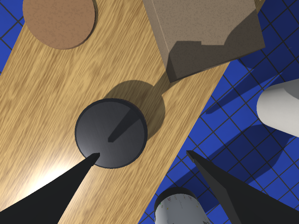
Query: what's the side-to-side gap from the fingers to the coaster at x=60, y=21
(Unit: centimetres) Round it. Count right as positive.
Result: -10
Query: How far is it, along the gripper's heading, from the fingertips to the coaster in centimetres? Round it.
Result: 5
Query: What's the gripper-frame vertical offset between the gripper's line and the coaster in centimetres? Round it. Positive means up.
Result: 15
